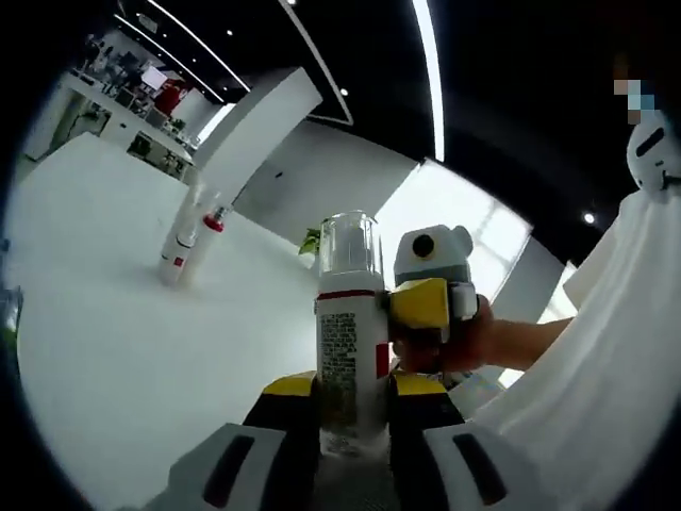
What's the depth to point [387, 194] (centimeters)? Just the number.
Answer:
271.5
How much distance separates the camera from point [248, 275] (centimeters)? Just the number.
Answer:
58.6
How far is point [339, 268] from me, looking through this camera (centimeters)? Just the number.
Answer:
10.4
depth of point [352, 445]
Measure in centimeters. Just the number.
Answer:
7.7
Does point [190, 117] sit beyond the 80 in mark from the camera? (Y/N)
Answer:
Y.
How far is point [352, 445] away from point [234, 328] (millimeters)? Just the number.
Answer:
336
